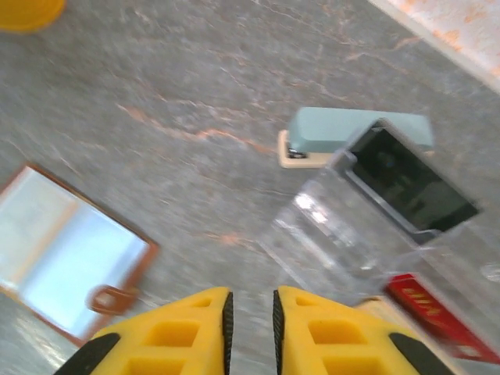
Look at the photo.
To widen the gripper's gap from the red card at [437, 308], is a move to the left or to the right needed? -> left
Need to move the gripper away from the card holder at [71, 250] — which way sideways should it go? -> right
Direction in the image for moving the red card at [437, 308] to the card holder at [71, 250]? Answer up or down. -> up
